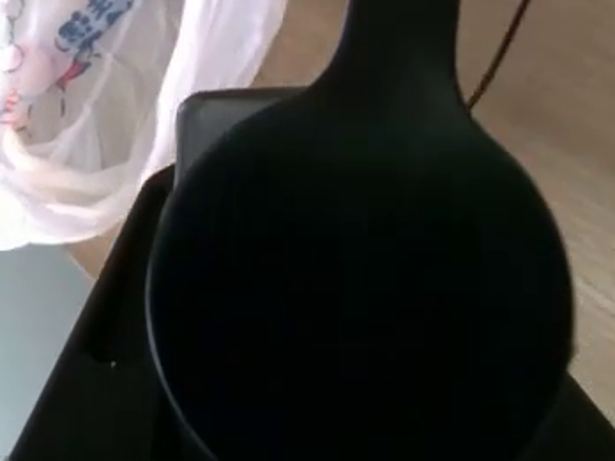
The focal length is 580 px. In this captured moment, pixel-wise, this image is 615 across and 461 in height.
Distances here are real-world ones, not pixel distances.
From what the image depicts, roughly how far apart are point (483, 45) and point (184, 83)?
20.7cm

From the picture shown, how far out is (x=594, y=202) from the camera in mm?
373

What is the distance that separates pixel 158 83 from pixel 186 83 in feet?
0.20

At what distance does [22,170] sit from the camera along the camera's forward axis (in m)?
0.41

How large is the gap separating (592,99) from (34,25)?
425 millimetres

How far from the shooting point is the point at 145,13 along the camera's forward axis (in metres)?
0.46

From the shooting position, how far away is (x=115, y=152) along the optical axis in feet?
1.41

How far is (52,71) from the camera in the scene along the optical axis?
47.5 centimetres

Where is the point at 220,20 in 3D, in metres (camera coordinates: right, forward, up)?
(-0.063, 0.404, 0.152)

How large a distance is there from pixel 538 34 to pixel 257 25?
194mm

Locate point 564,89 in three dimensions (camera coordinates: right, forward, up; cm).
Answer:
(16.3, 39.2, 9.2)

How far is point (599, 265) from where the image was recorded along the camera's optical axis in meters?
0.36

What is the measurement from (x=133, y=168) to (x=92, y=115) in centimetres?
8.8

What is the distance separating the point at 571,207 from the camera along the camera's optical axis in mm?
375

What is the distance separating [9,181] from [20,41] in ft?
0.46

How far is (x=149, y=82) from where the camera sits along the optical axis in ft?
1.45

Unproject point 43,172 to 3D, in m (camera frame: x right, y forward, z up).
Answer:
(-0.206, 0.424, 0.046)

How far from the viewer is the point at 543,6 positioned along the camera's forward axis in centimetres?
40.8
